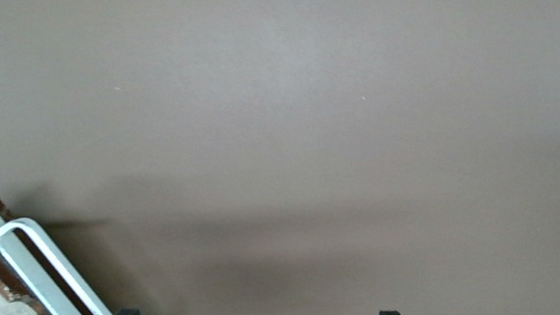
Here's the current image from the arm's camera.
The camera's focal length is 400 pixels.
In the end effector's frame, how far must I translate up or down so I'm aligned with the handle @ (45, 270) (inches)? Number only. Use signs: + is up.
-3.8
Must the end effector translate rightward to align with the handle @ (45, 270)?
no
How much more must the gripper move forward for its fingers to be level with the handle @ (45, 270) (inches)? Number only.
9.7
